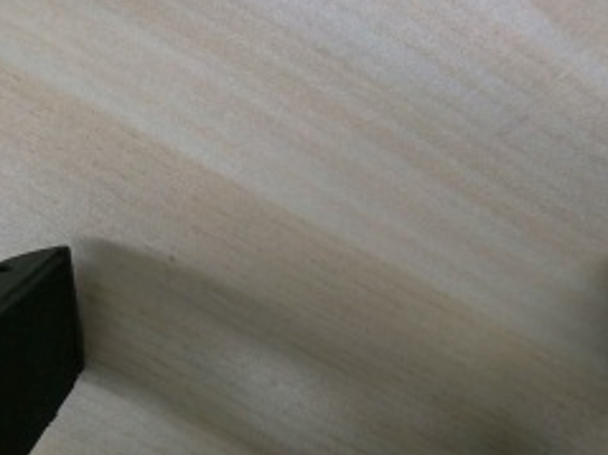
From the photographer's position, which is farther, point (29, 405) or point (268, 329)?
point (268, 329)

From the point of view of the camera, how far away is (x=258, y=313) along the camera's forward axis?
0.10 meters

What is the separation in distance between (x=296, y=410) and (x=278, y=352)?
1.1cm

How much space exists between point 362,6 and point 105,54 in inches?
1.74

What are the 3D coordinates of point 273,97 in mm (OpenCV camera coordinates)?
(-5, -22, 94)

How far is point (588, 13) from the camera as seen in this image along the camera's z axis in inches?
3.68

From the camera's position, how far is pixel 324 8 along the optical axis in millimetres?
93

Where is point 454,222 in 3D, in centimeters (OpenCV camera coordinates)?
(2.6, -0.1, 9.6)

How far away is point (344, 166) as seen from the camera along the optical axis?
3.74 inches

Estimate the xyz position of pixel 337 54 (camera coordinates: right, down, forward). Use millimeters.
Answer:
(6, -29, 94)

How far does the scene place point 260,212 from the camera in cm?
9.6

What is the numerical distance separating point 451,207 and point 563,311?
27 mm

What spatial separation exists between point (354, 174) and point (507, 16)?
37 millimetres

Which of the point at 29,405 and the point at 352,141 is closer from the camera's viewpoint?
the point at 29,405

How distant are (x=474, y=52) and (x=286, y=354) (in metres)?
0.06

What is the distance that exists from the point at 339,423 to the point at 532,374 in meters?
0.04

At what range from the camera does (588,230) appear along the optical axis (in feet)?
0.32

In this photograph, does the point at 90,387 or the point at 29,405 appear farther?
the point at 90,387

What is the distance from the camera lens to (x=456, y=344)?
0.320 feet

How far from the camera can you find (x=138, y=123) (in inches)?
3.71

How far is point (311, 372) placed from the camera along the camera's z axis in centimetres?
9.8
